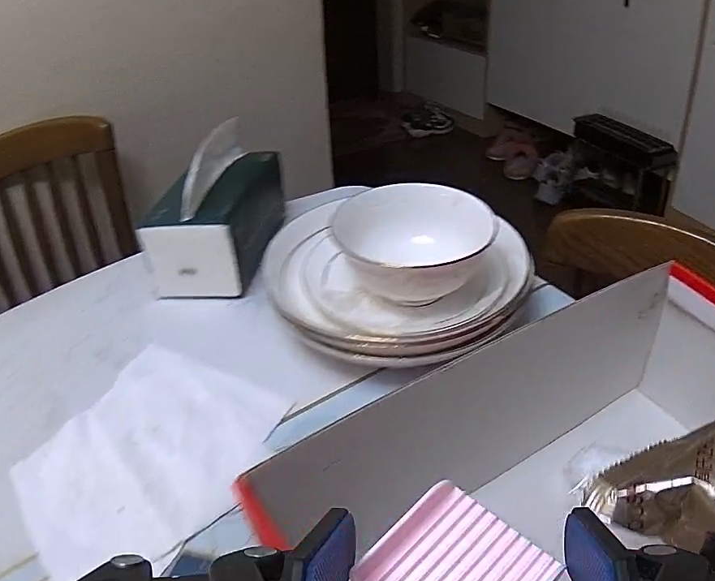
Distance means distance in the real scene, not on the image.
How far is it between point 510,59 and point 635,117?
616mm

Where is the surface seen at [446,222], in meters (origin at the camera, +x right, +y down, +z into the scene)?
(0.060, -0.047, 0.411)

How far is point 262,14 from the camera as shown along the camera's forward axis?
111.6cm

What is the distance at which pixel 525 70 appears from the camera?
2198 millimetres

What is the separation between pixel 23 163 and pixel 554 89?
1839mm

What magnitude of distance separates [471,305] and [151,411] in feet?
0.75

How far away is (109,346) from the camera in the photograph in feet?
1.50

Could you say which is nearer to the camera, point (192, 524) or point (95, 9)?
point (192, 524)

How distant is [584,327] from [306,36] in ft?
3.55

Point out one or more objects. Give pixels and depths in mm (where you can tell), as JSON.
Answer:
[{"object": "tissue box", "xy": [215, 230], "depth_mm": 458}, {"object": "bag", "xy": [710, 486]}, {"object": "white napkin", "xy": [142, 454], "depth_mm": 363}, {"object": "pink ribbed tray", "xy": [458, 577], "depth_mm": 133}]

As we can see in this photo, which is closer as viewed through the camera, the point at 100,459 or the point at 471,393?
the point at 471,393

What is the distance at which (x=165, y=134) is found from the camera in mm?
1130

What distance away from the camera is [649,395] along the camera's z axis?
361 mm

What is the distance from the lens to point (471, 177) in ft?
7.47

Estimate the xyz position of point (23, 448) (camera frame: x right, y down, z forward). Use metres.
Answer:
(-0.245, 0.101, 0.376)

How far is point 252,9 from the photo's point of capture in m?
1.10

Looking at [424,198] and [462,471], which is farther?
[424,198]

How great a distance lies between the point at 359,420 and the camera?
243 mm
